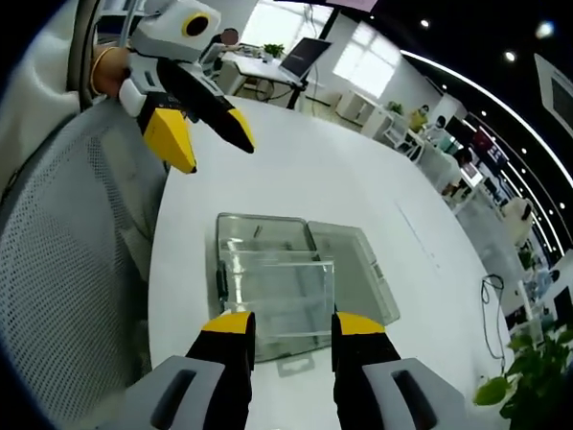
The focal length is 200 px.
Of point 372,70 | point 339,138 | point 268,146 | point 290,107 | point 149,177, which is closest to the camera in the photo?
point 149,177

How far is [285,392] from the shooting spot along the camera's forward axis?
0.500ft

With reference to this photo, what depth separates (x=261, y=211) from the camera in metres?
0.317

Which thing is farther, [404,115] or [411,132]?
[404,115]

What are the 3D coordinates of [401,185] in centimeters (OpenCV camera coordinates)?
(42.2, -11.2, 66.1)

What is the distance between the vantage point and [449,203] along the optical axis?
1722 millimetres

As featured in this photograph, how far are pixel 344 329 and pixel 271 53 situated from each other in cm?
345.9

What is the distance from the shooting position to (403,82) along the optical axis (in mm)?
3973

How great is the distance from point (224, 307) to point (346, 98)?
5.019m

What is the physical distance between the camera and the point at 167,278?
194 millimetres

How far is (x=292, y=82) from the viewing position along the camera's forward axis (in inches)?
28.13

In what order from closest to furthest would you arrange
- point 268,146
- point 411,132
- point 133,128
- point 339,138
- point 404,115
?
point 133,128 < point 268,146 < point 339,138 < point 411,132 < point 404,115

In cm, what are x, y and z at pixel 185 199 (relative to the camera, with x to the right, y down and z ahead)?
(-15.2, -2.5, 27.9)

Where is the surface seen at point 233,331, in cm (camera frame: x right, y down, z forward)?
(-2.5, 5.4, 8.2)

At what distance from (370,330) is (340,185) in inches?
16.47

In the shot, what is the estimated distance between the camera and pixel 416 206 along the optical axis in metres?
0.596

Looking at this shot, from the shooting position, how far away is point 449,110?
3446mm

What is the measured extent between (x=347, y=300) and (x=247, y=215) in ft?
0.531

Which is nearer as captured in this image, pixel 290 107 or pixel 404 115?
pixel 290 107

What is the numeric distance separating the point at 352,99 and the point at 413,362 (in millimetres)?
4880

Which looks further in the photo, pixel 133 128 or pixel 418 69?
pixel 418 69

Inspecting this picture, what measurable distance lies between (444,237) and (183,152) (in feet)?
2.508

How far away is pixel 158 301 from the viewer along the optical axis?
0.565 ft
